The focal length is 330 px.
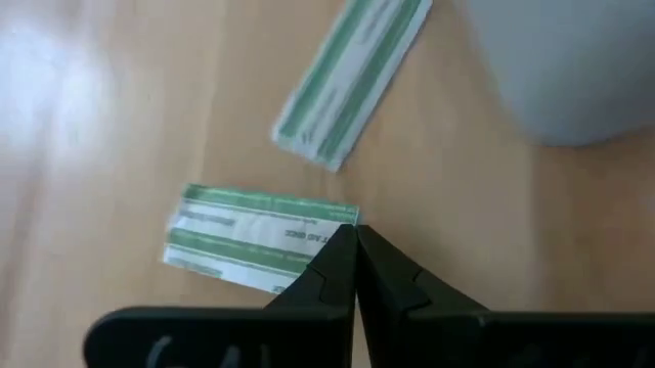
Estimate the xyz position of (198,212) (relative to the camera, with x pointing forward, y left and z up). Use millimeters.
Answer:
(141, 56, -11)

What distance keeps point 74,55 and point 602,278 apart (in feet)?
0.811

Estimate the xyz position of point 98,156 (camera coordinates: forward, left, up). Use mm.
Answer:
(154, 109, 14)

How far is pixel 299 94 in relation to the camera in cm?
14.0

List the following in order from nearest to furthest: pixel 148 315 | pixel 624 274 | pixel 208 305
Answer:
1. pixel 148 315
2. pixel 624 274
3. pixel 208 305

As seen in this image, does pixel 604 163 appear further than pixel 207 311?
Yes

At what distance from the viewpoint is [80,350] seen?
0.465ft

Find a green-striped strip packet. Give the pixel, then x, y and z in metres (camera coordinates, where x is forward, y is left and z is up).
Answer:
(256, 240), at (0.134, 0.030, -0.022)

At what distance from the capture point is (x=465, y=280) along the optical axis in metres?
0.118

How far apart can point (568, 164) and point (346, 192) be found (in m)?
0.080

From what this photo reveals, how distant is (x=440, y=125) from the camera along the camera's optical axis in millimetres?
128

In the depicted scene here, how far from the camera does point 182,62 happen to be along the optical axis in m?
0.153

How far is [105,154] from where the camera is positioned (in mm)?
154

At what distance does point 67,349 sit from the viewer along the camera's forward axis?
0.143m

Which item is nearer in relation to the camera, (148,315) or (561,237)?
(148,315)

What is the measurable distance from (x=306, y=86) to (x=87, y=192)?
0.113m

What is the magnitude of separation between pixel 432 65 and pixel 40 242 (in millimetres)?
193

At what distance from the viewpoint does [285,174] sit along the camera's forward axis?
0.447 feet
